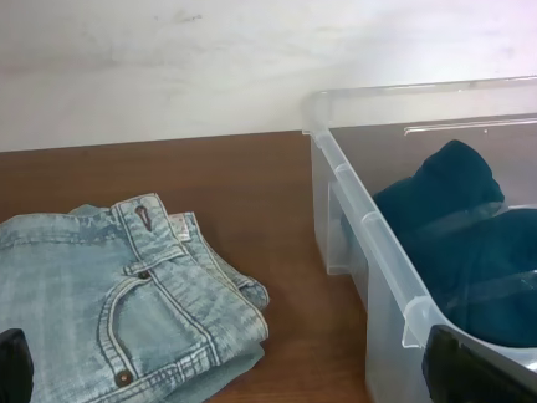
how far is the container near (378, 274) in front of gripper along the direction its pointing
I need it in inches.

Projected onto the approach axis, the distance from the fingertips to the container near (378, 274) comes to 2.9 inches.

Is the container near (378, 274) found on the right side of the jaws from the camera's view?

yes

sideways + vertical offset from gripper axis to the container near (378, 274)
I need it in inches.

The alignment correction needed for the container near (378, 274) in the tool frame is 2.5 inches right and 1.2 inches down.

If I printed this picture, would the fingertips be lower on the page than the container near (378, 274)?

Yes.

